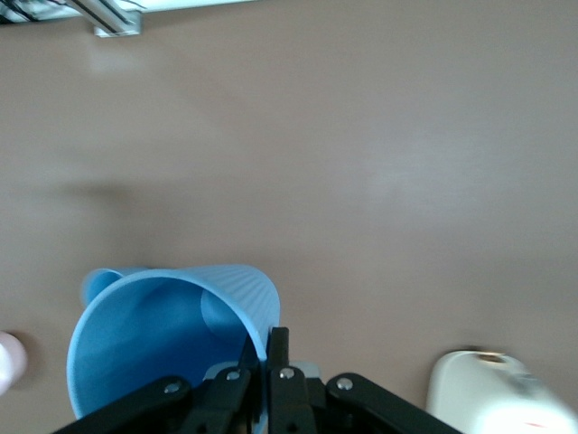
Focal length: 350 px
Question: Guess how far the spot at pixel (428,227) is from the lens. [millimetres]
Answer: About 581 mm

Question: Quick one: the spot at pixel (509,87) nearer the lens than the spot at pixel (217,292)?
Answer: No

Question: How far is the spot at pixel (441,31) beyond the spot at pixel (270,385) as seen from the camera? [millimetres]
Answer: About 456 mm

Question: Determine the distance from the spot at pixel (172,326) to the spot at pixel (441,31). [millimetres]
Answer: About 607 mm

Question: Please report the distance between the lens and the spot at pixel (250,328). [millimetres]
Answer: About 130 mm

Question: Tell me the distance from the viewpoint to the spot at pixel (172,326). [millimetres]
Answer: About 196 mm

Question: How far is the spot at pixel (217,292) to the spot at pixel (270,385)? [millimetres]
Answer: About 39 mm

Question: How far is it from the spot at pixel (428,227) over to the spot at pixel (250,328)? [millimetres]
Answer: About 513 mm

